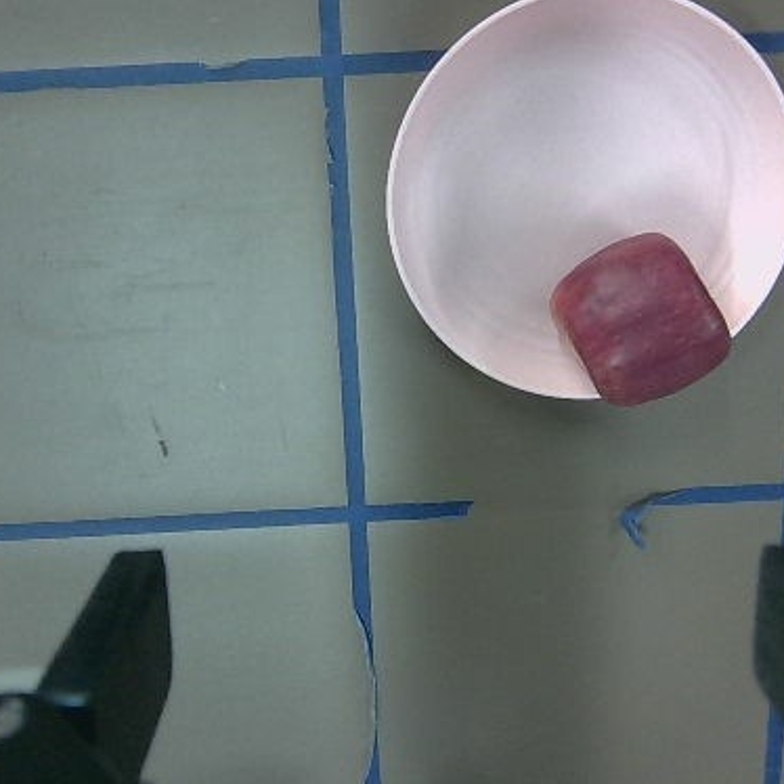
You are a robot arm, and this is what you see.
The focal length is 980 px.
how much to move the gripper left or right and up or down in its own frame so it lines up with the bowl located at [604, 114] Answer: right by 85 mm, then up by 76 mm
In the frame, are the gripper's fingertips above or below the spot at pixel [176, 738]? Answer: above
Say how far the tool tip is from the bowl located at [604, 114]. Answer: 360 mm
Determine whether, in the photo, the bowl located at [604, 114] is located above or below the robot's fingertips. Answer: above
